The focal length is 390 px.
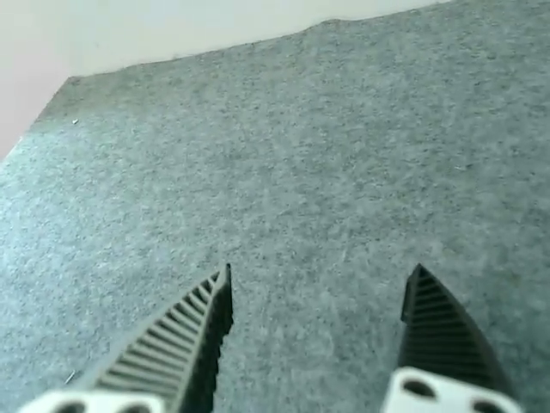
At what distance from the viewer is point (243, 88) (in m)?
0.389

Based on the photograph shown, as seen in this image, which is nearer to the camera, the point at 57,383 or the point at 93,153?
the point at 57,383

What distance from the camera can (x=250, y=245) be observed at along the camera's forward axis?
0.875 ft

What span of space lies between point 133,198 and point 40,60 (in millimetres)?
328

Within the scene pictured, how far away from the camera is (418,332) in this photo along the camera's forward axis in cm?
9.2

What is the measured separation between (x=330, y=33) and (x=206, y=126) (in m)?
0.167

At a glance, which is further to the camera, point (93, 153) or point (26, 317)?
point (93, 153)

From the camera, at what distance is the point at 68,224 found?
1.098 ft

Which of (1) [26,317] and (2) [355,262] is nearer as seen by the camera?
(2) [355,262]

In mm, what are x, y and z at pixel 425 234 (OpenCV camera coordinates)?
(93, 17, 237)

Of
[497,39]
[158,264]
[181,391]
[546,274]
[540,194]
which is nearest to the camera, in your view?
[181,391]

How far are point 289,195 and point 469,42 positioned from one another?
0.216 metres

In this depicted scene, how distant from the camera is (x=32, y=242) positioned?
33.4 cm

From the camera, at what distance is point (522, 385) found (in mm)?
177

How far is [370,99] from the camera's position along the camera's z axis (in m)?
0.327

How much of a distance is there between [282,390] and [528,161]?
0.206m

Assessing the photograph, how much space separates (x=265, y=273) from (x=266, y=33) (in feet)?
1.021

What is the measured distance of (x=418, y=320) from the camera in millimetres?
96

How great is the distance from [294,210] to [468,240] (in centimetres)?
11.1

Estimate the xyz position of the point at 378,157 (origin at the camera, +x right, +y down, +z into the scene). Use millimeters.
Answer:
(78, -36, 285)

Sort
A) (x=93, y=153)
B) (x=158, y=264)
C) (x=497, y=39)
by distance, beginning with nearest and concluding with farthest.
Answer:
1. (x=158, y=264)
2. (x=497, y=39)
3. (x=93, y=153)

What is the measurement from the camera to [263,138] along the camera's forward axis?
333 mm

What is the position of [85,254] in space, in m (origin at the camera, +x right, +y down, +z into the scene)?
(-0.147, 0.038, 0.306)
